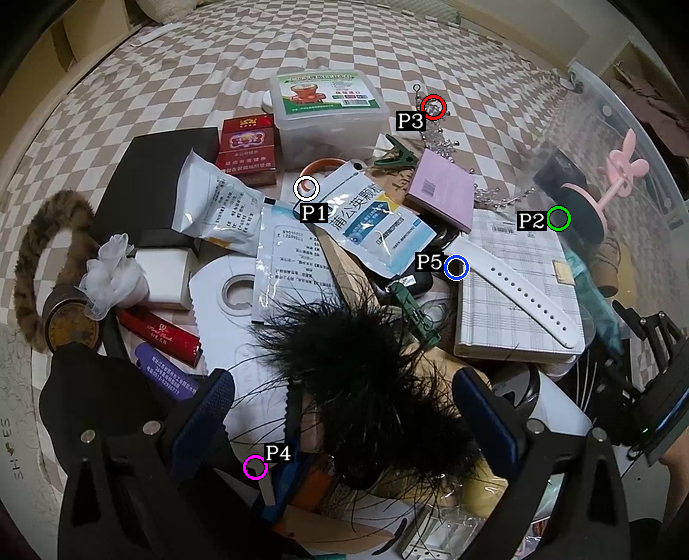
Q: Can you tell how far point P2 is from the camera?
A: I'd estimate 10.9 inches.
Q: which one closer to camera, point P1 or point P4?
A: Should be point P4.
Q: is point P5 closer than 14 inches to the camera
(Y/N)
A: Y
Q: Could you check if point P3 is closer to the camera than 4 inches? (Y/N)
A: N
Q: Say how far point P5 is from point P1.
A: Somewhere around 6.0 inches.
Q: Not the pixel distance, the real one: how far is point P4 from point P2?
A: Looks like 18.0 inches.
